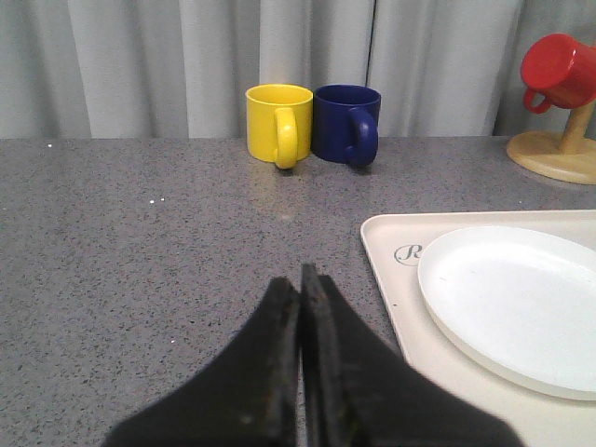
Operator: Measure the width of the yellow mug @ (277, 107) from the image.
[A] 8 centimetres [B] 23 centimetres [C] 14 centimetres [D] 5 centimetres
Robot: [A]
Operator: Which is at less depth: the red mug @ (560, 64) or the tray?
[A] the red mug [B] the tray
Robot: [B]
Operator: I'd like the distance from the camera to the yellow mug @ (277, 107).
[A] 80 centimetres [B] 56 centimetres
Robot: [B]
